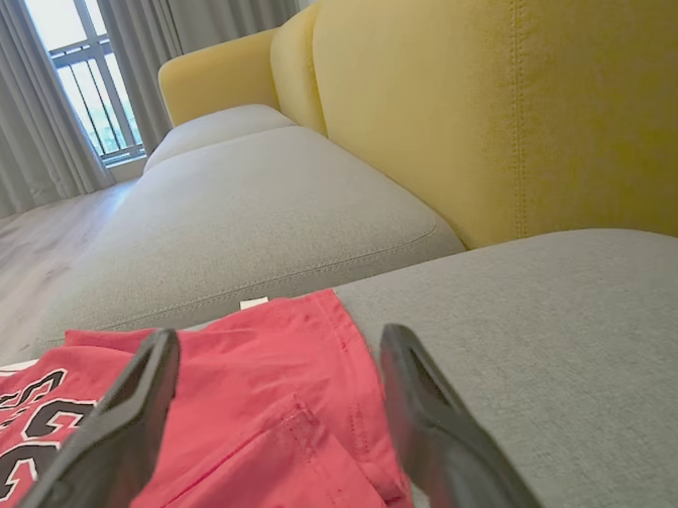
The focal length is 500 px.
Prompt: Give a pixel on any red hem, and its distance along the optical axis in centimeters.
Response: (272,465), 21.5 cm

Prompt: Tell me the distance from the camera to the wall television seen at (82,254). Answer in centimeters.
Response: I don't see any wall television in this image.

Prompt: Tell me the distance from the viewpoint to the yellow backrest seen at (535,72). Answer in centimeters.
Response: Somewhere near 51.9 cm.

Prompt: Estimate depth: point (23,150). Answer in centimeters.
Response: Estimated at 328.1 cm.

